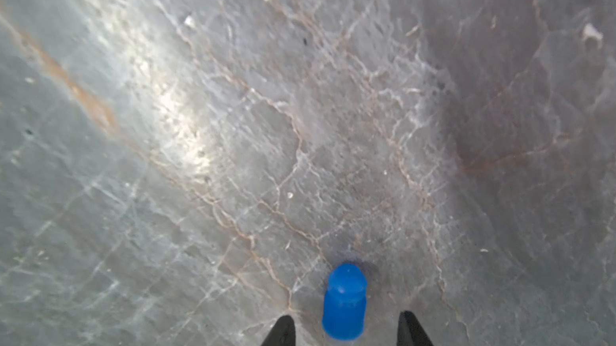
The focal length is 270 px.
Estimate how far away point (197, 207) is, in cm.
8.8
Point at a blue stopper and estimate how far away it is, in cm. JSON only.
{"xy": [341, 315], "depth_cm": 9.2}
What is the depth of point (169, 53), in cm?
7.2
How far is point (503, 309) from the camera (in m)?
0.118
